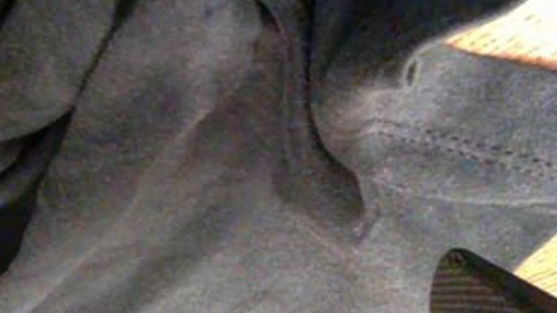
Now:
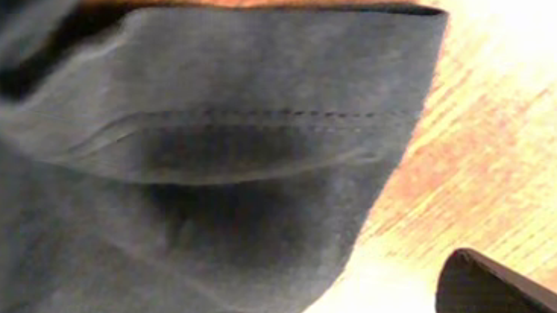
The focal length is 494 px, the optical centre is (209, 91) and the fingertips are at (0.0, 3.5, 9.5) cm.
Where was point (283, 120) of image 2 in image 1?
[492, 155]
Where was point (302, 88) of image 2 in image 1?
[519, 133]
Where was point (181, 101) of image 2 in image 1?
[414, 117]
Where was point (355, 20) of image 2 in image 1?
out of view
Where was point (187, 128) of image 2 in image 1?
[410, 141]
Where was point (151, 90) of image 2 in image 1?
[398, 102]
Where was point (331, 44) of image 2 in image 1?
out of view
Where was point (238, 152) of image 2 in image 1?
[447, 172]
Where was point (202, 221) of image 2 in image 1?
[390, 222]
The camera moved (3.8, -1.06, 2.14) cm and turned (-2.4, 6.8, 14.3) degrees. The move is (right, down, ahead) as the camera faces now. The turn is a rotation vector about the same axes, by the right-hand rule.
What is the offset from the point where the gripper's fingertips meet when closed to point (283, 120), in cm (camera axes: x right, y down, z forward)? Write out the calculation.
Same point in image 1: (492, 155)
Lens distortion: small
Corrected for the turn = (492, 155) rotated by (2.4, -6.8, -14.3) degrees = (423, 71)
Parallax in x = 423 − 283 = 140 px
Pixels from centre = 423 − 209 = 214 px
Depth = (focal length × move right − pixels from centre × move ahead) ÷ parallax = (494 × 3.8 − 214 × 2.14) ÷ 140 = (1877.2 − 457.96) ÷ 140 = 1419.24 ÷ 140 = 10.1 cm
Right of the camera = (x − centre x) × depth ÷ focal length = (283 − 209) × 10.1 ÷ 494 = 1.5 cm
Down from the camera = (y − centre y) × depth ÷ focal length = (120 − 91) × 10.1 ÷ 494 = 0.6 cm
Offset = (right, down, depth) − fingertips = (1.5, 0.6, 10.1) − (0.0, 3.5, 9.5) = (1.5, -2.9, 0.6) cm
Between the fingers? no
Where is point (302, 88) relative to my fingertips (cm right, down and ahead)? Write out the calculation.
Same point in image 1: (519, 133)
Lens distortion: small
Corrected for the turn = (519, 133) rotated by (2.4, -6.8, -14.3) degrees = (441, 44)
Parallax in x = 441 − 302 = 139 px
Pixels from centre = 441 − 209 = 232 px
Depth = (focal length × move right − pixels from centre × move ahead) ÷ parallax = (494 × 3.8 − 232 × 2.14) ÷ 139 = (1877.2 − 496.48) ÷ 139 = 1380.72 ÷ 139 = 9.9 cm
Right of the camera = (x − centre x) × depth ÷ focal length = (302 − 209) × 9.9 ÷ 494 = 1.9 cm
Down from the camera = (y − centre y) × depth ÷ focal length = (88 − 91) × 9.9 ÷ 494 = -0.1 cm
Offset = (right, down, depth) − fingertips = (1.9, -0.1, 9.9) − (0.0, 3.5, 9.5) = (1.9, -3.6, 0.4) cm
Between the fingers? no
